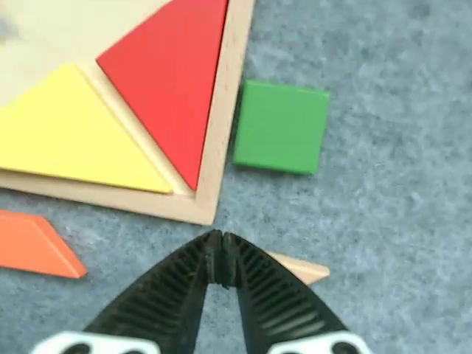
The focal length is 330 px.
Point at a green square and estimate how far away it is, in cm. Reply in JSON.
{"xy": [279, 127], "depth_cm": 13.6}
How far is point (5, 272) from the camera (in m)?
0.16
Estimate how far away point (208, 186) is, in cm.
14.3
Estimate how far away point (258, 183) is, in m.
0.15
